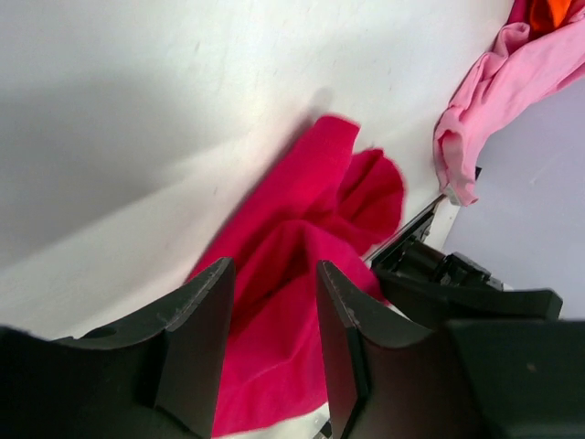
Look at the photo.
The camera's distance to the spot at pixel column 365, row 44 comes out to 238mm.
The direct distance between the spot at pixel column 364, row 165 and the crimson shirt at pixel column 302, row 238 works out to 127mm.
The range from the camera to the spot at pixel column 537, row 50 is 437mm.
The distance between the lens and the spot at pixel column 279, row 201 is 215mm.
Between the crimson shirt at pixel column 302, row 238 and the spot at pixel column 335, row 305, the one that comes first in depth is the spot at pixel column 335, row 305.
